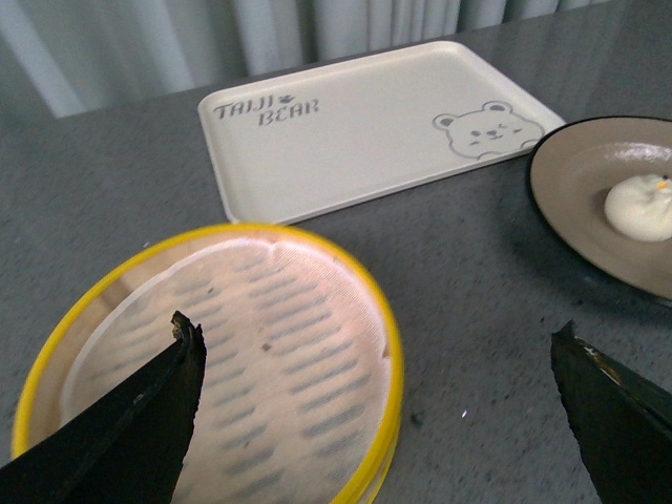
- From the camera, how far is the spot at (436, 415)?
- 27.5cm.
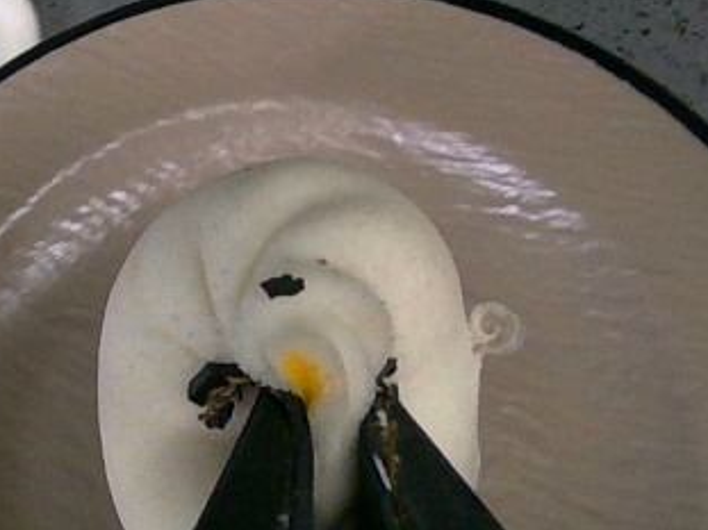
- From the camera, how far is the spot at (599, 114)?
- 19.7cm.
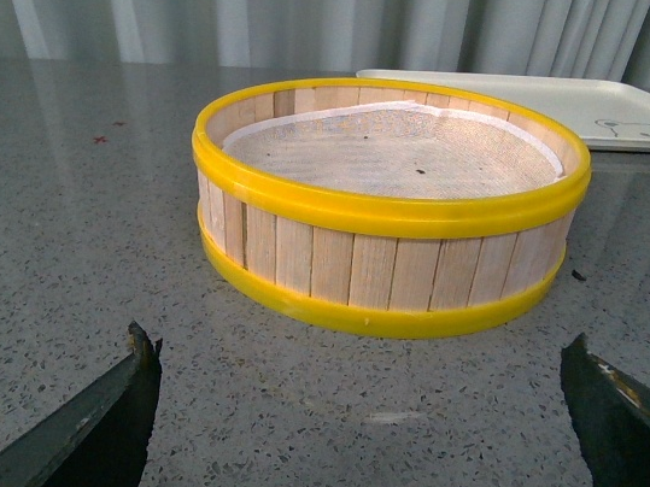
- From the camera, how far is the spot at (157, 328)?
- 21.0cm.
